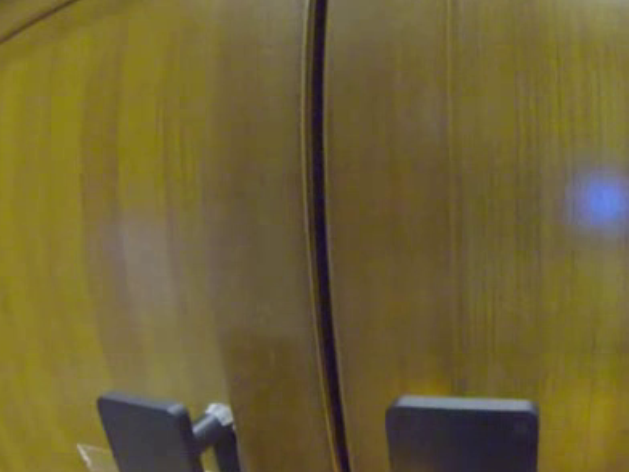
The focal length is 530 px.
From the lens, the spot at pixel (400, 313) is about 13cm away.
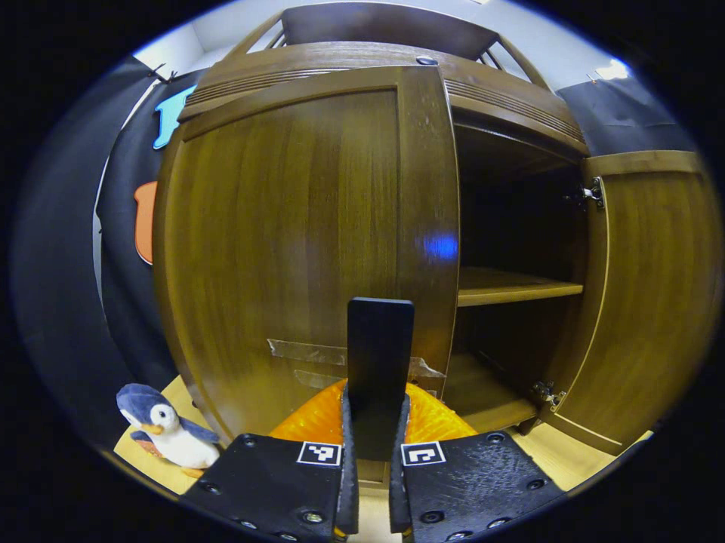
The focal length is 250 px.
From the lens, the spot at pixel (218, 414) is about 20cm away.
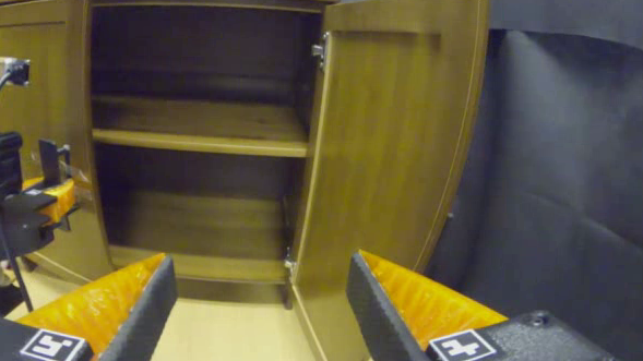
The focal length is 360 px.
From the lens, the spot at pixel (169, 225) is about 73cm away.
